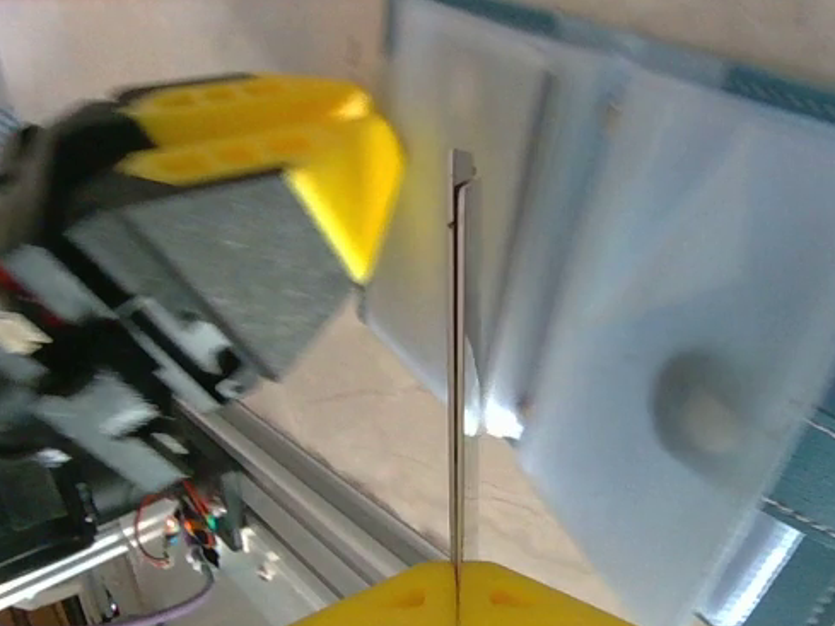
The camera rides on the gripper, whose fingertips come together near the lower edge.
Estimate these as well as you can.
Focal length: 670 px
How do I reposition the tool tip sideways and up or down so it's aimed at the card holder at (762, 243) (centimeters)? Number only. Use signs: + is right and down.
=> (5.1, -3.9)
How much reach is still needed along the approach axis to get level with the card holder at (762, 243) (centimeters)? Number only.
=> 4.0
